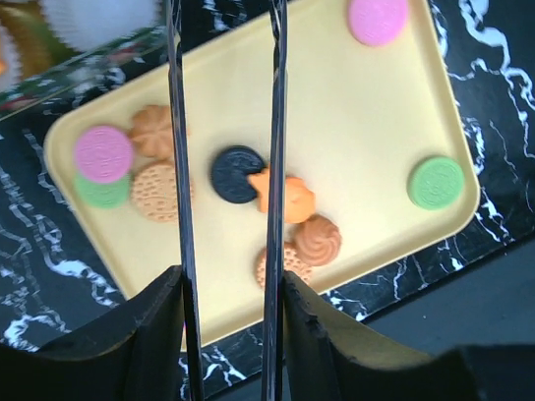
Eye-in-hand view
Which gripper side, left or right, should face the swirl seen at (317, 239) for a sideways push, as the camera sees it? right
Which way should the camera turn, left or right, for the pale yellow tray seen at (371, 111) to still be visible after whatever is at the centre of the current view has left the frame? right
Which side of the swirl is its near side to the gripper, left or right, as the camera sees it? left
